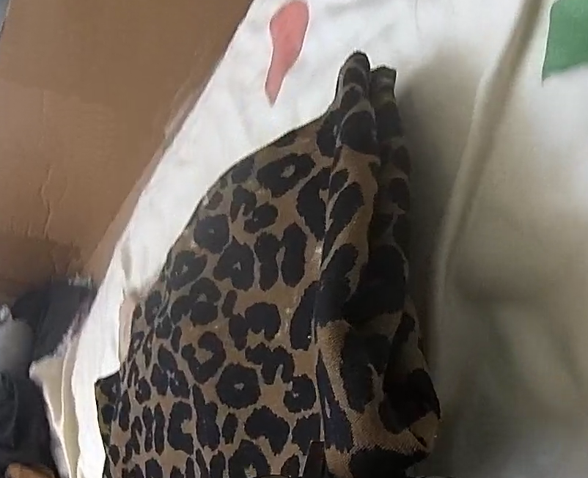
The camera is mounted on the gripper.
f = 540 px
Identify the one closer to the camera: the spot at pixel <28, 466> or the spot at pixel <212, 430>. spot at pixel <212, 430>
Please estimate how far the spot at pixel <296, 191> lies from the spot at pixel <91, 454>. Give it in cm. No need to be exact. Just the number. 49
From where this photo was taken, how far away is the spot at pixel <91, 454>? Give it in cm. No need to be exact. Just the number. 53
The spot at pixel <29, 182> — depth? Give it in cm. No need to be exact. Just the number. 69
